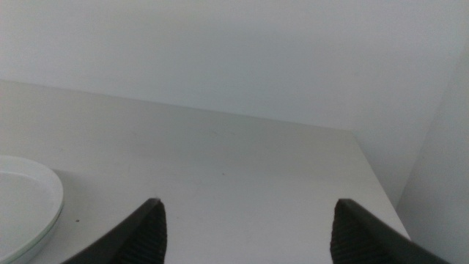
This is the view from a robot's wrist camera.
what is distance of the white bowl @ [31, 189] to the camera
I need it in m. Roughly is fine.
0.37
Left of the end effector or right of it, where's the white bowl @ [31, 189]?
left
